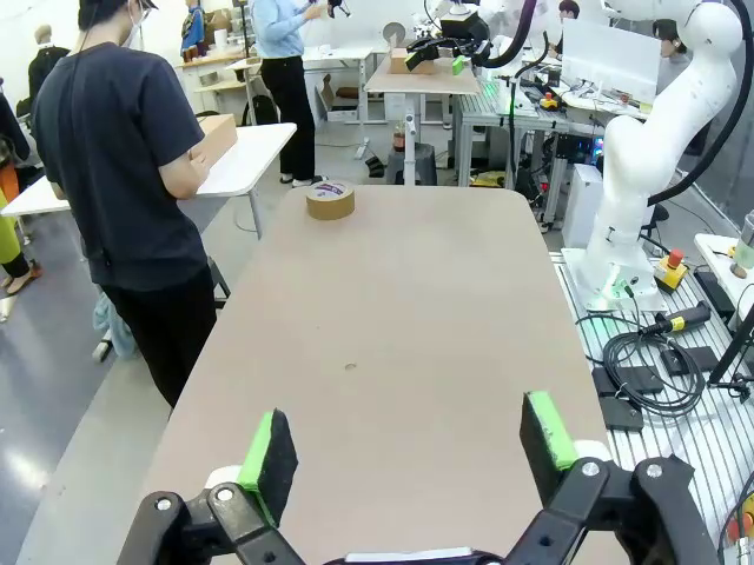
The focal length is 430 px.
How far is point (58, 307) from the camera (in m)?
2.12
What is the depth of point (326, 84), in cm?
437.6
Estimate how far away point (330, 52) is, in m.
3.53
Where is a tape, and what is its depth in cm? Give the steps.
Location: (330, 199)
Opposite edges: (306, 200), (354, 200)
Size in pixels = 354 − 306 = 48 px
Actual size ≈ 10.4 cm
Depth = focal length × actual size / size in pixels = 430 × 10.4 / 48 = 93.2 cm
